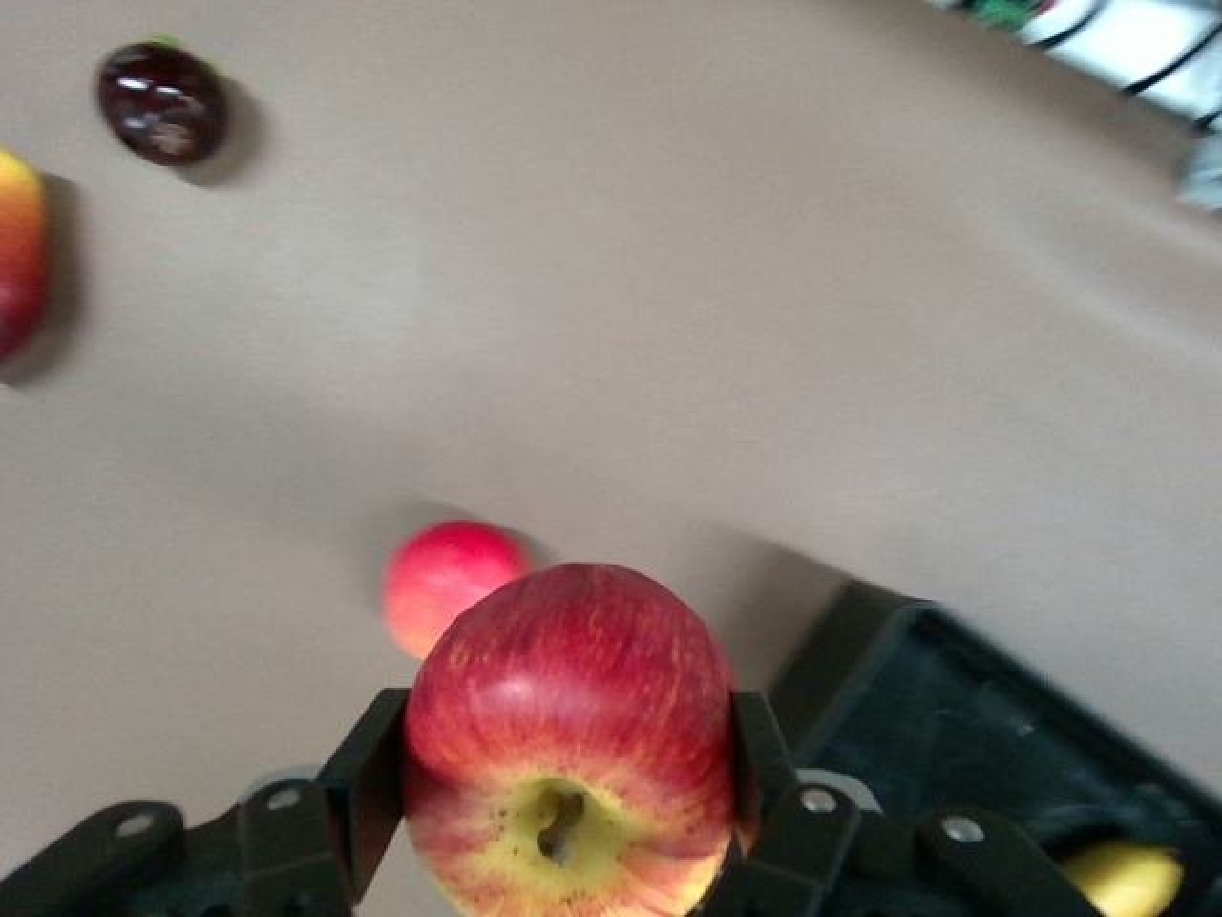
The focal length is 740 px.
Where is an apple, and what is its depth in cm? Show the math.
Pixel: (569, 730)
Edge pixels: (405, 740), (732, 740)
Apparent span = 732 - 405 = 327 px
Physical span ≈ 6.2 cm
Depth = focal length * physical span / apparent span = 740 * 6.2 / 327 = 14.0 cm
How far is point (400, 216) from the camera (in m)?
0.422
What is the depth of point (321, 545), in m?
0.435
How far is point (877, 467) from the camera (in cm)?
43.0
